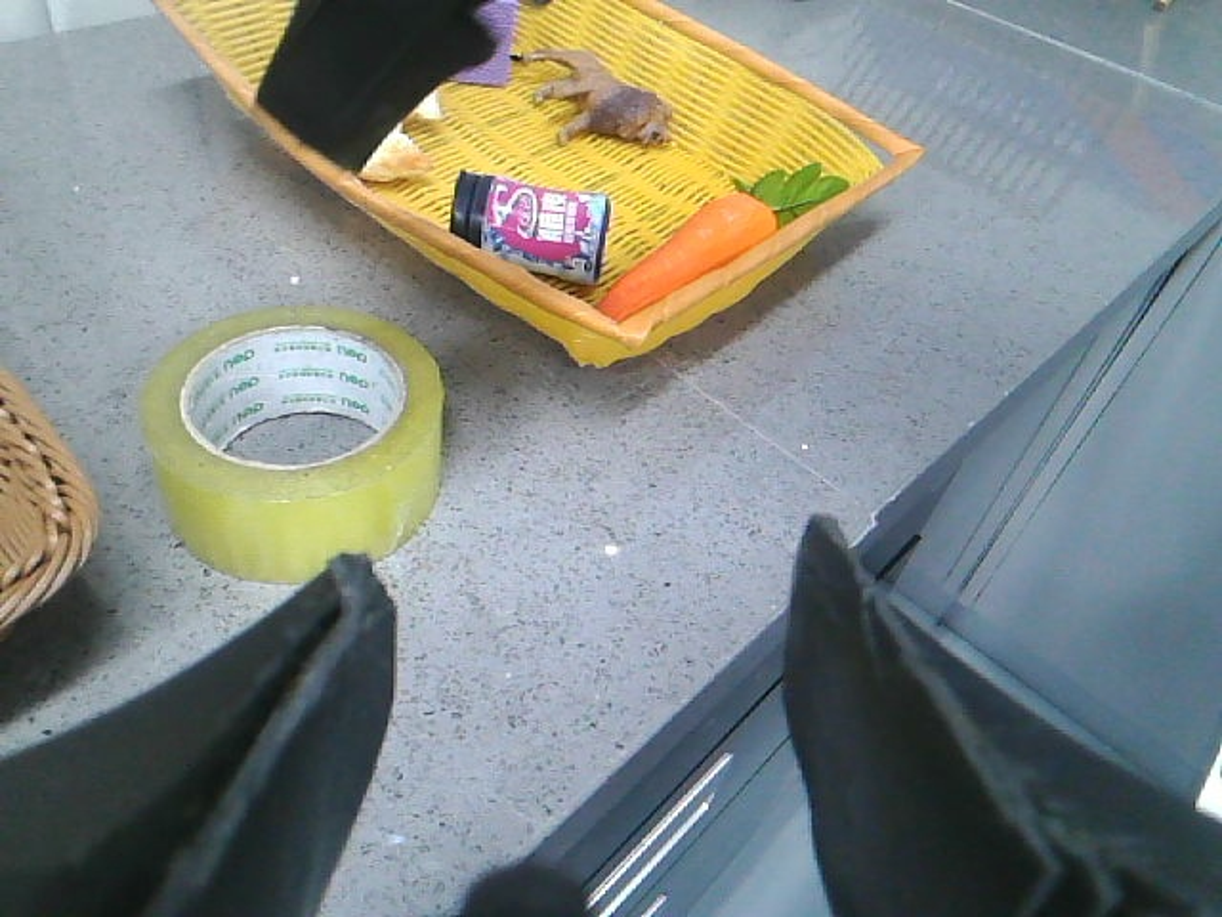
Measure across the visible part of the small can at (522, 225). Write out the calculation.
Real span ≈ 7.7 cm
Endpoints: (452, 214), (604, 240)
Apparent span = √((604 - 452)² + (240 - 214)²) = 154 px
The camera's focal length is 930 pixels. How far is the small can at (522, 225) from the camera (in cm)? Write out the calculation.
Distance from the camera = focal length · real span / apparent span = 930 · 7.7 / 154 = 46.5 cm
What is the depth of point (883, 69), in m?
0.806
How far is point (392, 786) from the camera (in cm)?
30.6
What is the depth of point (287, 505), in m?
0.328
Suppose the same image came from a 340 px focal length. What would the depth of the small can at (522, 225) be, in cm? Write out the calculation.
Distance from the camera = focal length · real span / apparent span = 340 · 7.7 / 154 = 17.0 cm
